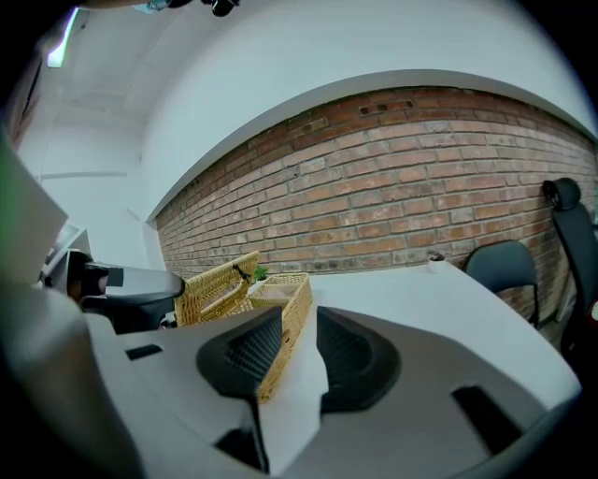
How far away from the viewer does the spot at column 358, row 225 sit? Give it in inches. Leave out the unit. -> 19.2
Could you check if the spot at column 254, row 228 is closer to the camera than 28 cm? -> no
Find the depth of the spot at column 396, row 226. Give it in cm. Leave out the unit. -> 43.2
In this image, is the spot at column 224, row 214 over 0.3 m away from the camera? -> yes
